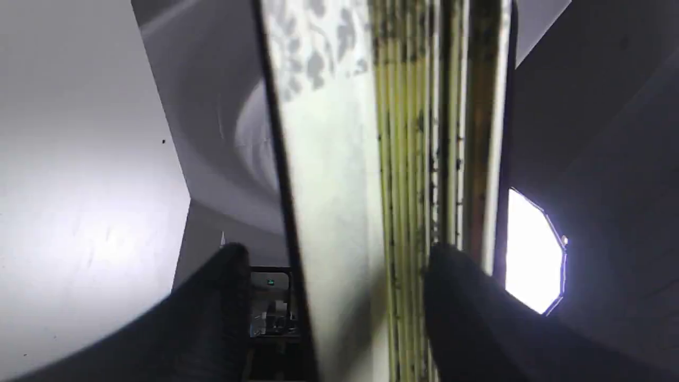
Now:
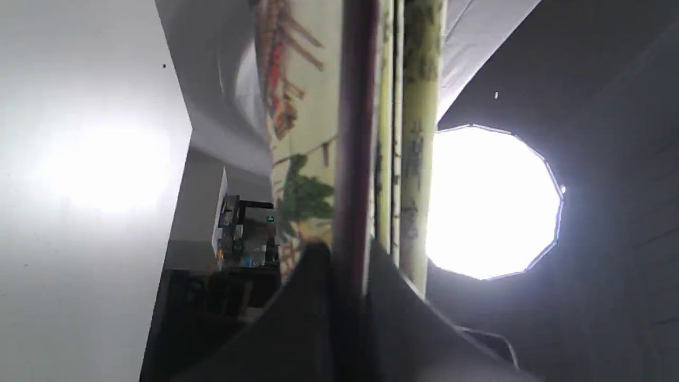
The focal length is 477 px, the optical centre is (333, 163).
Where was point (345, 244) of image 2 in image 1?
moved
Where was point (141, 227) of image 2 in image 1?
[140, 293]
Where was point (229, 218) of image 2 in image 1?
hidden
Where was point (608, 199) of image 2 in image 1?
[612, 250]
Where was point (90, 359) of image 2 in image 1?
out of view
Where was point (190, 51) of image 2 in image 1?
[191, 113]
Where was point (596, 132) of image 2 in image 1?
[594, 182]
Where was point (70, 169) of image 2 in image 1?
[74, 239]
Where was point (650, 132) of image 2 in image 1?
[647, 182]
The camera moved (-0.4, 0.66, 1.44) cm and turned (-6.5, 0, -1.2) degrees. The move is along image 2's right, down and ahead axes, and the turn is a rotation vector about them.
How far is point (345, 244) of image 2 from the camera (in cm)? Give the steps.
Same point in image 1: it moved, so can't triangulate
Depth by eye ≈ 9.3 cm
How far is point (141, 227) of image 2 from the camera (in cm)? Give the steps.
Same point in image 1: (140, 293)
Lens distortion: small
With the camera's turn undone = (140, 293) rotated by (6.5, 0, 1.2) degrees = (142, 232)
Shift in y = 232 - 227 = 5 px, too small to triangulate
Depth by eye ≈ 49.2 cm
